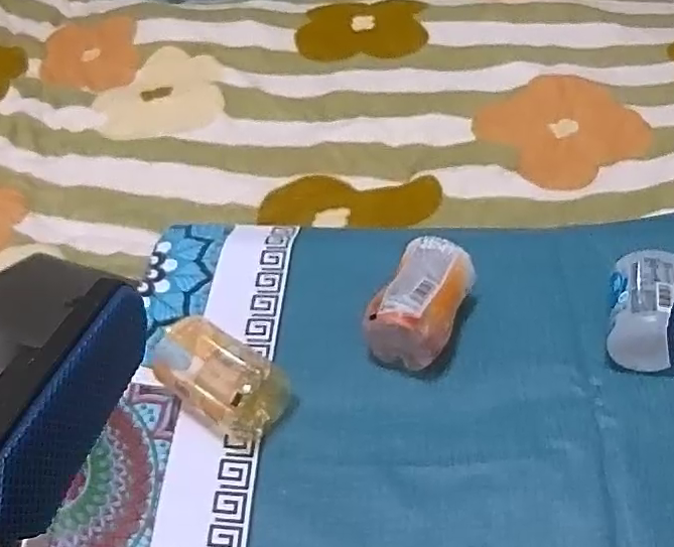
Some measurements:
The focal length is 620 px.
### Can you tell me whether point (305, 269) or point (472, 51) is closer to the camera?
point (305, 269)

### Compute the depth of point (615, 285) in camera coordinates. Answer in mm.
around 426 mm

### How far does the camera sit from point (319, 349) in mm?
around 470 mm

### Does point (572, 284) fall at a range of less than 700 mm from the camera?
yes

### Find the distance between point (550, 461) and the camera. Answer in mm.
around 383 mm

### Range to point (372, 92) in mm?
around 1017 mm

